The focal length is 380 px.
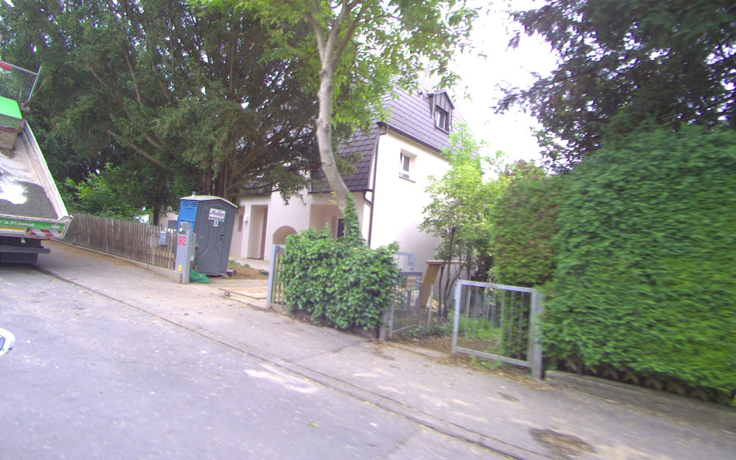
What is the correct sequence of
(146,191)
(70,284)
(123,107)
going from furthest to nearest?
(146,191)
(123,107)
(70,284)

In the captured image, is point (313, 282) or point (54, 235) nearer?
point (313, 282)

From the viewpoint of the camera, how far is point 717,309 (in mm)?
3772

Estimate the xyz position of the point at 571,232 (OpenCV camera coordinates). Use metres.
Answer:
(2.44, -0.09, 4.57)

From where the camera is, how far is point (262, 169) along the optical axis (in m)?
12.7

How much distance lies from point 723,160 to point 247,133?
8.72 metres

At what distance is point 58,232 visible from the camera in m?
7.58

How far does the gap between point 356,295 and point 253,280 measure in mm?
6251

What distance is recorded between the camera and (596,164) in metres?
4.81

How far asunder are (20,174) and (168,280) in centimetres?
384

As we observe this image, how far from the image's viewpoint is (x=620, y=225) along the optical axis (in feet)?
13.9

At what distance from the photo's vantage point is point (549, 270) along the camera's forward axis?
4950mm

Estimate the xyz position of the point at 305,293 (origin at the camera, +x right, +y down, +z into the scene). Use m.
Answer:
(-1.09, 0.88, 6.43)

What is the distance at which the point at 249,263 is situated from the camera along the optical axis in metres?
17.3

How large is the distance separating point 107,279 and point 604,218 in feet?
29.5

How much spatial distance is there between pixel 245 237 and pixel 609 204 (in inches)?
734

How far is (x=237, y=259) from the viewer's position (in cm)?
1927

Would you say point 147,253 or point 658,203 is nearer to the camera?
point 658,203

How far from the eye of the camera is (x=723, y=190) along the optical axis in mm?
3754

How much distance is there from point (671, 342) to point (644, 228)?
1162mm

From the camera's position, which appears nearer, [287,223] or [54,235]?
[54,235]

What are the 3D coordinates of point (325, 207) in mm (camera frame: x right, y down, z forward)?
(-2035, -1457, 17315)

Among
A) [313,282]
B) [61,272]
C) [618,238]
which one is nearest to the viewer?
[618,238]
